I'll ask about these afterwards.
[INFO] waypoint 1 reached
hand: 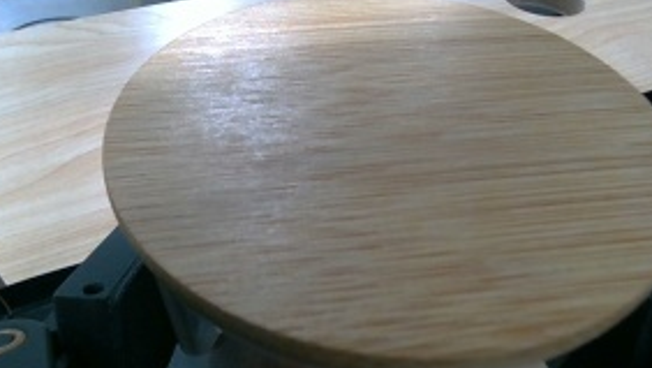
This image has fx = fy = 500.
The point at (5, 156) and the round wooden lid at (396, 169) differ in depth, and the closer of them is the round wooden lid at (396, 169).
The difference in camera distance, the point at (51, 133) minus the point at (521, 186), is 0.17 metres.
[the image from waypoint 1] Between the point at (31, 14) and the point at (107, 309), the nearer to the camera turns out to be the point at (107, 309).
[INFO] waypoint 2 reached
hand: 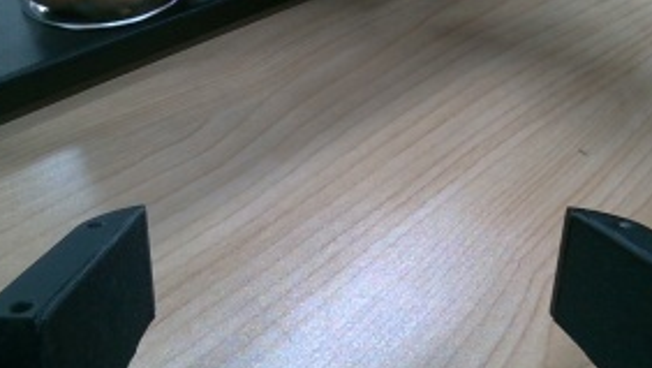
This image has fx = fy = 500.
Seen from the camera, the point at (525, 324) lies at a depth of 0.15 metres.
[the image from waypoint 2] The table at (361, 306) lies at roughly 0.15 metres from the camera.
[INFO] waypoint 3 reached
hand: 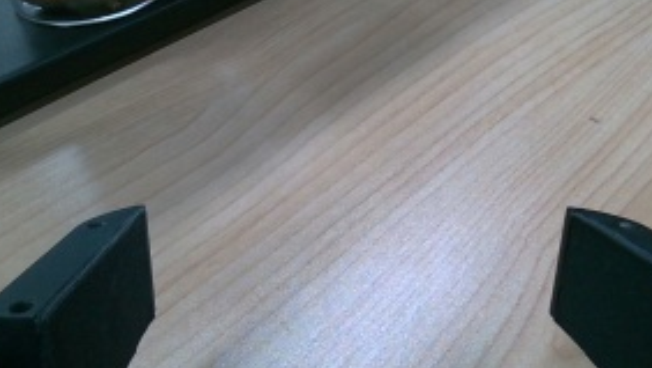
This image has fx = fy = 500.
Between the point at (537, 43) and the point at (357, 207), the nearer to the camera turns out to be the point at (357, 207).
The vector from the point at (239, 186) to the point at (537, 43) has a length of 0.16 metres.
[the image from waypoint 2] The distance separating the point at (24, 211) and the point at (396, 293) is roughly 0.13 metres.
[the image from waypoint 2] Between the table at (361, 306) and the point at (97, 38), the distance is 0.18 metres.
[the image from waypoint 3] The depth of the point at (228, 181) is 0.18 metres.
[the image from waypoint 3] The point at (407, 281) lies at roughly 0.15 metres from the camera.
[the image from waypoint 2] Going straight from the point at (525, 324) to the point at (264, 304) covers 0.08 metres.
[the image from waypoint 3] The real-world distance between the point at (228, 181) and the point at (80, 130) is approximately 0.07 metres.
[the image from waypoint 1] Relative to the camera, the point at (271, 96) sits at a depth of 0.06 metres.
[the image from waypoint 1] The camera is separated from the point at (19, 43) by 0.28 metres.
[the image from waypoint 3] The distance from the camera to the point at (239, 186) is 0.18 metres.
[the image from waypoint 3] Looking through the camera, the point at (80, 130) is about 0.20 metres away.
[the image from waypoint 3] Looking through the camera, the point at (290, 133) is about 0.20 metres away.
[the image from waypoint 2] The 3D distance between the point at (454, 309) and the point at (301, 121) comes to 0.10 metres.
